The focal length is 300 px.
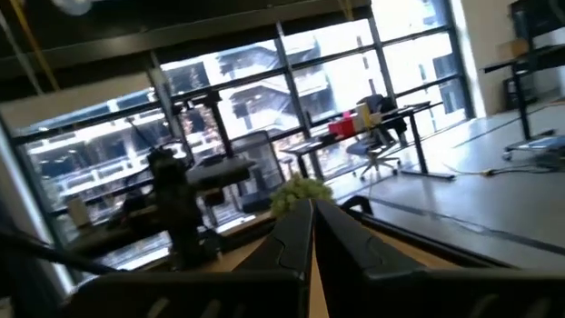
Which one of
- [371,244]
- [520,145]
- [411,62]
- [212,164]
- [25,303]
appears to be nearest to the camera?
[371,244]

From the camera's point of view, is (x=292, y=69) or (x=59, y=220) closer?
(x=59, y=220)

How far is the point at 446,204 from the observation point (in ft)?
8.633

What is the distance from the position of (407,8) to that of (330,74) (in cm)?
186.8

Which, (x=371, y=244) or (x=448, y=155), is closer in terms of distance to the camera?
(x=371, y=244)

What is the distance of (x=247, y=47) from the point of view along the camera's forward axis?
3989 mm

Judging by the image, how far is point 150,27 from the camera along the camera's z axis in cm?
349.2

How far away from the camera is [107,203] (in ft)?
11.534

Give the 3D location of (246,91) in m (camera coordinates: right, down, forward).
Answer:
(-0.480, -0.911, 3.998)

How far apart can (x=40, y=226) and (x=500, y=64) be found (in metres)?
4.937

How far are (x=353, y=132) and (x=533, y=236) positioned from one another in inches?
62.15

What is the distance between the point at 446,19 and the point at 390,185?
352.7 cm

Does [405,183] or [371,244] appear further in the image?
[405,183]

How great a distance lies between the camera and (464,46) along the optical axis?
16.191ft

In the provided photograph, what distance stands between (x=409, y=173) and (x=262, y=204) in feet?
6.614

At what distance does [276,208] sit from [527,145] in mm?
3394

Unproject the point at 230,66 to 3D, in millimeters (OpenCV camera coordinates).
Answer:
(-690, -1223, 3935)

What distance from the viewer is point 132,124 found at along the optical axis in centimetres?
356.6

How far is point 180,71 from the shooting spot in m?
3.733

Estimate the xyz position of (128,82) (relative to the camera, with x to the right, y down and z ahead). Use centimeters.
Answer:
(-183.1, -91.3, 352.6)

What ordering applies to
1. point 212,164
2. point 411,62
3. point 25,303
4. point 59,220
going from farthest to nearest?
point 411,62
point 59,220
point 212,164
point 25,303

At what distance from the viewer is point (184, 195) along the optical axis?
587 millimetres

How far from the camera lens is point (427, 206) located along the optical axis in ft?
8.897
